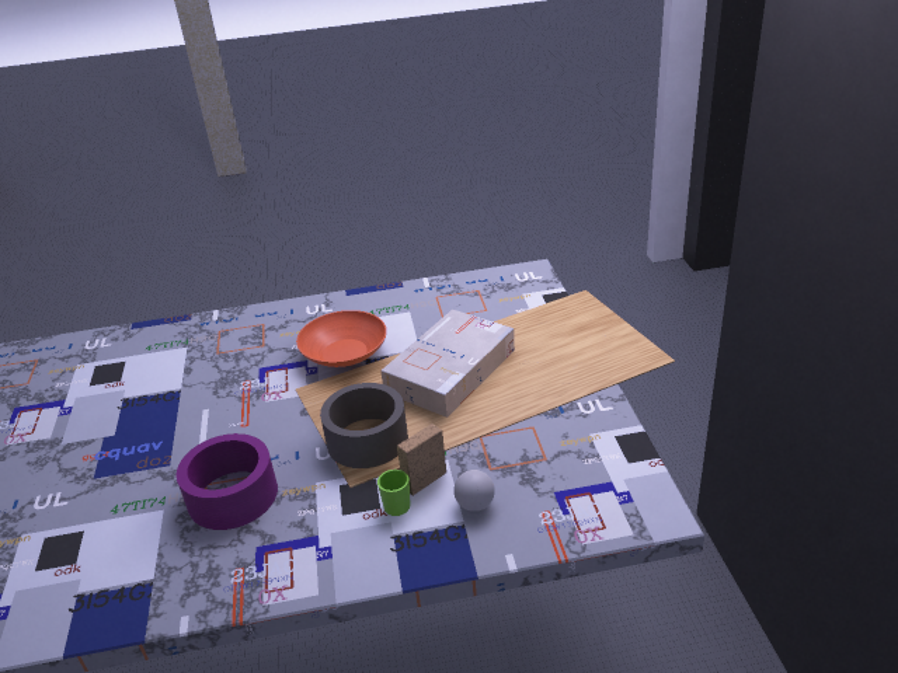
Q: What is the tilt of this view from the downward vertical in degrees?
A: 55
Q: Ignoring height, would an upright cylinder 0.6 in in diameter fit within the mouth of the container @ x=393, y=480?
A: yes
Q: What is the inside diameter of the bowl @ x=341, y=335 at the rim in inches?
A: 4.6
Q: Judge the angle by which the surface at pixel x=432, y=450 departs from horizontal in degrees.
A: 90
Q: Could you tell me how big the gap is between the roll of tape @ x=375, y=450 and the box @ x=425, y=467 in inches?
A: 1.7
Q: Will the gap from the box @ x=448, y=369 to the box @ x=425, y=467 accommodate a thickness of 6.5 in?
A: no
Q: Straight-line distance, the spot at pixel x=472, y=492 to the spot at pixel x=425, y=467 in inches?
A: 2.7
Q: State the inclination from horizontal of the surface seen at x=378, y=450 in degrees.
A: 90
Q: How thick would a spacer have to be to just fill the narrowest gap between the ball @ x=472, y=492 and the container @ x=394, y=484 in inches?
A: 1.8
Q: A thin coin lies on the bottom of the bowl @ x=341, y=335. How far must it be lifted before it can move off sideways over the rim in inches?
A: 1.1
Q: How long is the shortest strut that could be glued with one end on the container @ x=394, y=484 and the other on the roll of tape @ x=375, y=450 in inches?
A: 1.9
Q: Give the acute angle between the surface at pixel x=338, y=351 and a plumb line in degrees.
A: 90
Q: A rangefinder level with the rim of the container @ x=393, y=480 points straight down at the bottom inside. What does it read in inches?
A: 1.4
